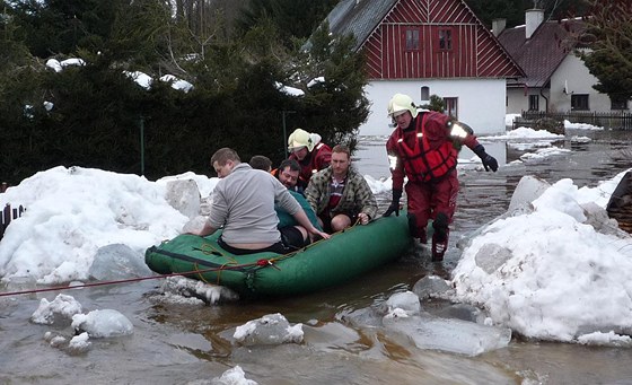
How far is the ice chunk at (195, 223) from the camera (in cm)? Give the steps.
Edge pixels: (181, 232), (206, 217)
Actual size ≈ 31.9 cm
Apparent size = sqrt((206 - 181)^2 + (232 - 217)^2) = 29 px
Focal length ≈ 860 px
Depth = focal length * actual size / apparent size = 860 * 31.9 / 29 = 946.0 cm
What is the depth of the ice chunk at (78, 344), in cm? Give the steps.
Edge pixels: (67, 348), (90, 339)
Actual size ≈ 17.9 cm
Apparent size = sqrt((90 - 67)^2 + (348 - 339)^2) = 25 px
Depth = focal length * actual size / apparent size = 860 * 17.9 / 25 = 615.8 cm
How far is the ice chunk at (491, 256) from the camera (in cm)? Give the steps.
Edge pixels: (482, 270), (507, 247)
Actual size ≈ 29.0 cm
Apparent size = sqrt((507 - 482)^2 + (270 - 247)^2) = 34 px
Depth = focal length * actual size / apparent size = 860 * 29.0 / 34 = 733.5 cm
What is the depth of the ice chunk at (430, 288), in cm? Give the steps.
Edge pixels: (412, 291), (448, 281)
Actual size ≈ 34.2 cm
Apparent size = sqrt((448 - 412)^2 + (291 - 281)^2) = 37 px
Depth = focal length * actual size / apparent size = 860 * 34.2 / 37 = 794.9 cm
